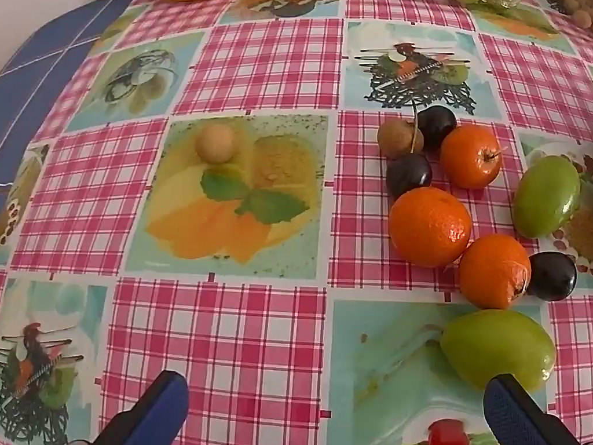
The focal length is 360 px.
If you scatter-plot the objects' pixel coordinates on matplotlib's default y-up axes without inverting them, which of the orange at [428, 223] or the green mango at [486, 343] is plotted higher?
Answer:
the green mango
Suppose a sheet of paper hides the photo's left half. Would most of the green mango be hidden?
Answer:
no
If one sentence says the green mango is not left of centre and another says the green mango is not right of centre, which sentence is correct, the second or the first?
Answer:
the first
